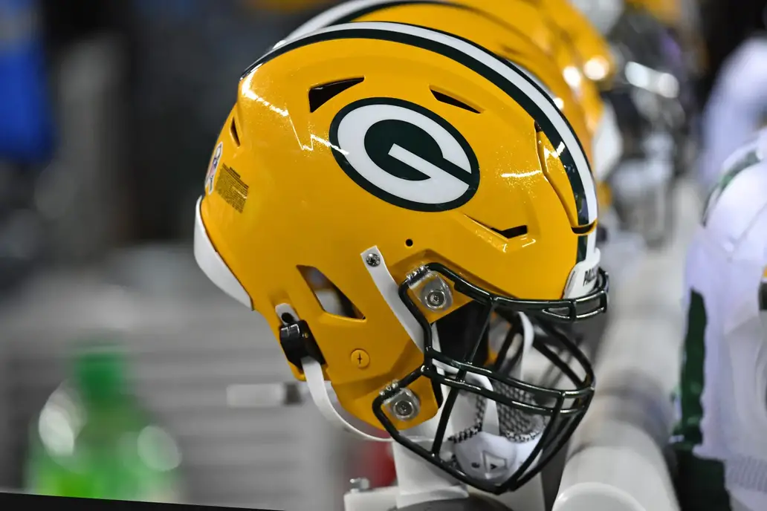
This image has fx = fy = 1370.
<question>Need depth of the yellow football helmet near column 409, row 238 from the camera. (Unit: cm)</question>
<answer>Approximately 95.2cm.</answer>
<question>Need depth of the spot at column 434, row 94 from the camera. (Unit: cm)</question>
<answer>Approximately 95.7cm.</answer>
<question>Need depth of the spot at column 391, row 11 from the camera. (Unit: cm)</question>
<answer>Approximately 105.4cm.</answer>
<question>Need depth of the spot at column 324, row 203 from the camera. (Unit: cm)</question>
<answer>Approximately 96.0cm.</answer>
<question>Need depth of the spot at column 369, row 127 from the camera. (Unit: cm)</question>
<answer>Approximately 94.8cm.</answer>
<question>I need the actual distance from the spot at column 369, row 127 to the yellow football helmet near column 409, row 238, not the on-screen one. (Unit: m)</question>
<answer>roughly 0.082m</answer>
